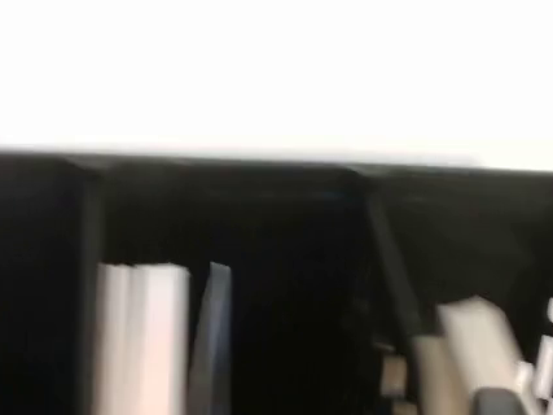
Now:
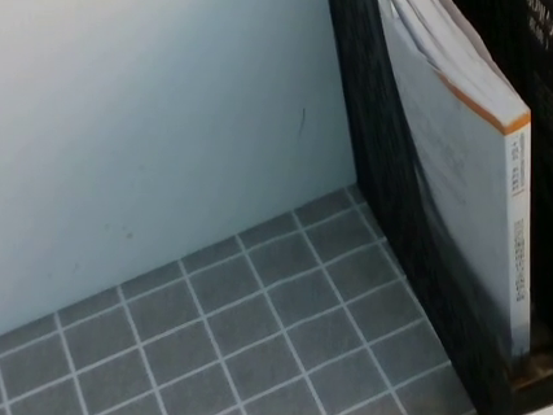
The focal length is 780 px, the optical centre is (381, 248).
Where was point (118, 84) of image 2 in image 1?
out of view
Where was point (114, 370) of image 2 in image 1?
out of view
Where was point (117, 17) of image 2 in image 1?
out of view
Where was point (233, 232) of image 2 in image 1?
out of view
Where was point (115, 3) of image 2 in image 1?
out of view
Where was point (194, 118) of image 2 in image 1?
out of view
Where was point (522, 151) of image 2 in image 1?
out of view
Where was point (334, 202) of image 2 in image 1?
out of view
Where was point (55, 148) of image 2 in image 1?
out of view
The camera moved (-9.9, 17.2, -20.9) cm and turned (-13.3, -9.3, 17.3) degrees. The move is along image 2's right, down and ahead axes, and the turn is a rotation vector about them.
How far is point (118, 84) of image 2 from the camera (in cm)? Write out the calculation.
Match in image 1: out of view, so can't triangulate
Depth by eye ≈ 50.5 cm
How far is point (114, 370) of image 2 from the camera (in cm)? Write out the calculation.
Match in image 1: out of view, so can't triangulate
Depth by eye ≈ 60.1 cm
